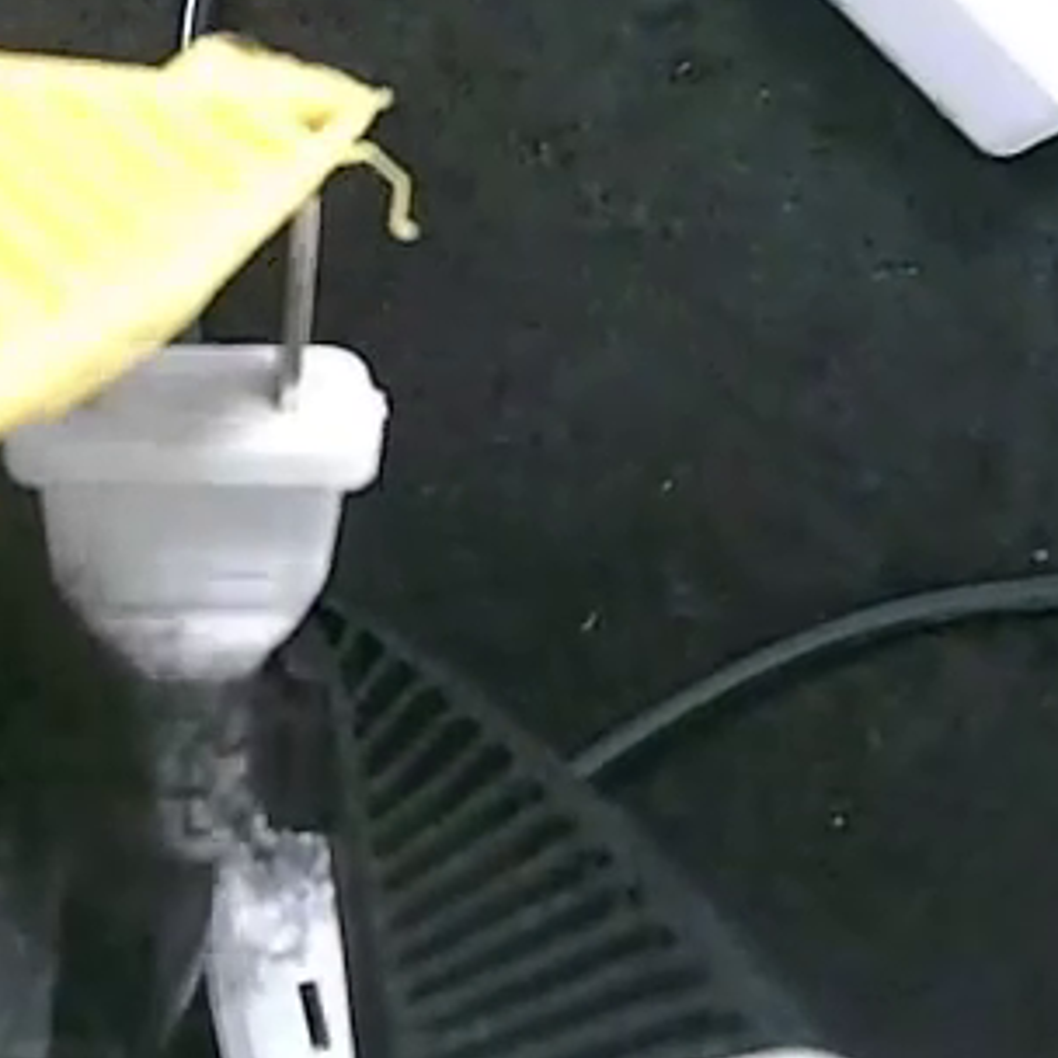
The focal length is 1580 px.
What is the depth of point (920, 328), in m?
0.185
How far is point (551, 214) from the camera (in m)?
0.180
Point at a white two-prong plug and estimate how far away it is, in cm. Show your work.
Position in the image: (200, 502)
Edge pixels: (65, 591), (387, 413)
Span in the image = sqrt((387 - 65)^2 + (591 - 413)^2) = 368 px
True span: about 2.8 cm
Depth = focal length * true span / span in the image = 1580 * 2.8 / 368 = 12.0 cm
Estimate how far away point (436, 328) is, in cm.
17.8
